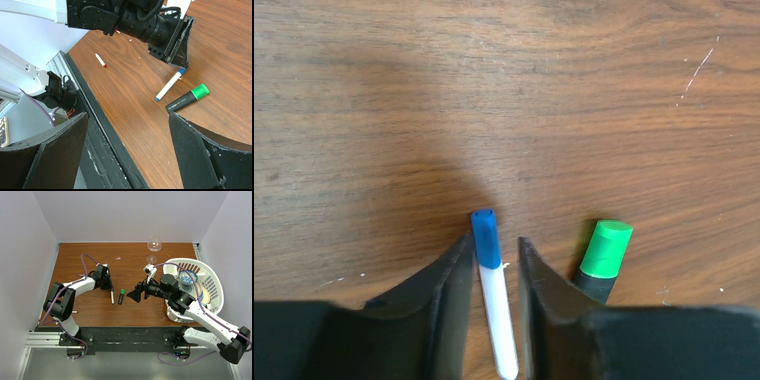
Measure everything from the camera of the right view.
1. Q: lateral offset of the green cap at x=606, y=247 from the end effector's fingertips.
Right: 6.3 centimetres.
2. Is the blue cap at x=485, y=236 left or right of the gripper, and by how much?
Left: 0.5 centimetres.
3. distance from camera to the white pen at x=501, y=333?
18.4 centimetres.
4. if the hand moves 2 centimetres straight ahead, does it still fall short of the blue cap at x=485, y=236
(Y/N)
N.
5. What's the remaining forward stroke to the green cap at x=606, y=247?
1.5 centimetres.
